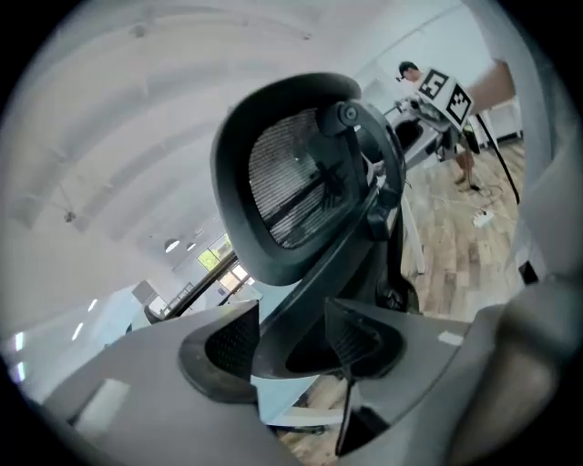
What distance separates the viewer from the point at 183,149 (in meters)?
2.554

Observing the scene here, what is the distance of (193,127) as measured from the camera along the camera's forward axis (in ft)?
7.476

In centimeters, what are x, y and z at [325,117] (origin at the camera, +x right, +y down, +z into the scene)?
(4.2, -14.3, 13.7)

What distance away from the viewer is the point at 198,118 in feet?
7.073

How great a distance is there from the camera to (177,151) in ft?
8.010

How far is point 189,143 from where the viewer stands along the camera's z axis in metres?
2.557

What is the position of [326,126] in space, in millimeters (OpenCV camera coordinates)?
(44, -134, 143)

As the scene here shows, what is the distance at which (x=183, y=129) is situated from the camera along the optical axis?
211.2 cm

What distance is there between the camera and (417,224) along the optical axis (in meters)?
1.302

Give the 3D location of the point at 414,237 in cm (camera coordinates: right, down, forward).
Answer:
(85.6, 2.7, 77.0)

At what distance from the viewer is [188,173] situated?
10.751 feet

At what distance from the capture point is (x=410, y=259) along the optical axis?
100.5cm

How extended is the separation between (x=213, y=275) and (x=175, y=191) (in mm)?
4074
